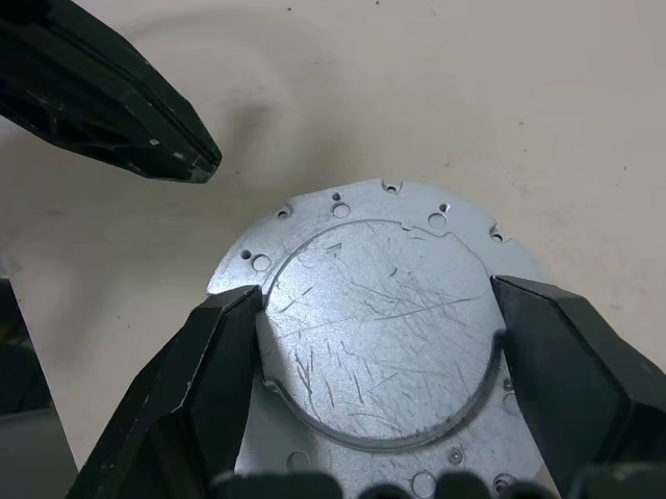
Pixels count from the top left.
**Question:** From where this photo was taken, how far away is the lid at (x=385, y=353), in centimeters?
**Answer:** 9.3cm from the camera.

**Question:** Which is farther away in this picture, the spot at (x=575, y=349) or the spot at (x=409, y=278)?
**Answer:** Farther: the spot at (x=409, y=278)

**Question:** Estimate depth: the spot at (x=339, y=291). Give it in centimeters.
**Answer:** Depth: 10.1cm.

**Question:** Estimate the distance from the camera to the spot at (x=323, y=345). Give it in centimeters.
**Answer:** The depth is 9.5cm.

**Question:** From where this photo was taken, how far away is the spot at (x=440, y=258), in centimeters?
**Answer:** 10.3cm from the camera.

